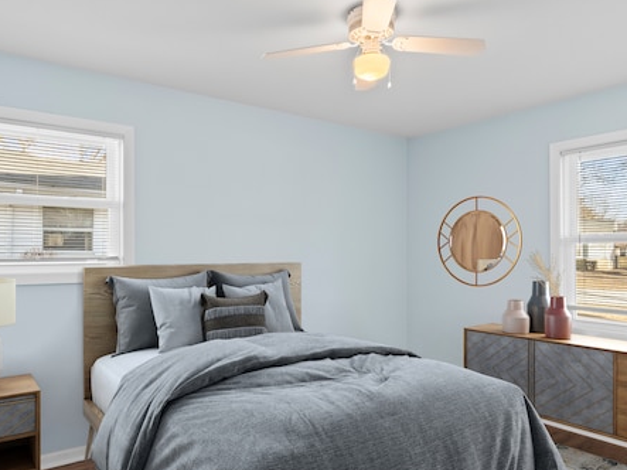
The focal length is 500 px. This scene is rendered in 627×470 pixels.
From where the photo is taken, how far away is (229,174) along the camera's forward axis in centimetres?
390

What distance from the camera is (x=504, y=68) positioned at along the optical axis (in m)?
3.30

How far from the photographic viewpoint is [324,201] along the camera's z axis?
14.8 ft

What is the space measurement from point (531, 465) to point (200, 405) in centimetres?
157

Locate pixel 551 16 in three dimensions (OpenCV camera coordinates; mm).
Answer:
(1176, -1084, 2587)

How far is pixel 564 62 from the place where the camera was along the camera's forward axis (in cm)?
321

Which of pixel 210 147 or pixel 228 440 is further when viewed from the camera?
pixel 210 147

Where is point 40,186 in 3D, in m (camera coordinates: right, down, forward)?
(-1.72, -0.31, 3.07)

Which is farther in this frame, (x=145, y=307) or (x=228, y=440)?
(x=145, y=307)

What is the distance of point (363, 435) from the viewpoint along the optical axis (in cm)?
179

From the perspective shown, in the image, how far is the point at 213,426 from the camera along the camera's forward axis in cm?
175

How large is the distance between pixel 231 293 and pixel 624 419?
2565 mm

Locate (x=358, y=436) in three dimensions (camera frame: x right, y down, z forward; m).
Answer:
(0.16, 0.72, 1.78)

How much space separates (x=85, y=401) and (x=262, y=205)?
6.36 ft

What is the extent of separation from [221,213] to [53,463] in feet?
6.60

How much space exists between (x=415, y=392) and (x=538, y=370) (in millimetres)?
1906

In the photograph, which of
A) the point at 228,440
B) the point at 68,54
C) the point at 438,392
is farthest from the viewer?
the point at 68,54

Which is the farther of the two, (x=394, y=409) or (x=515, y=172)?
(x=515, y=172)

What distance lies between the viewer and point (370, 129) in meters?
4.82

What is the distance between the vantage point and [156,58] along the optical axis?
3.05m

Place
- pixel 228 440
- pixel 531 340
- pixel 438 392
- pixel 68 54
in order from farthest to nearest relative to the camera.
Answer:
pixel 531 340 → pixel 68 54 → pixel 438 392 → pixel 228 440

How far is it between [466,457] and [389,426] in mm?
400

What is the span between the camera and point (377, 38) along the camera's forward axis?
241cm
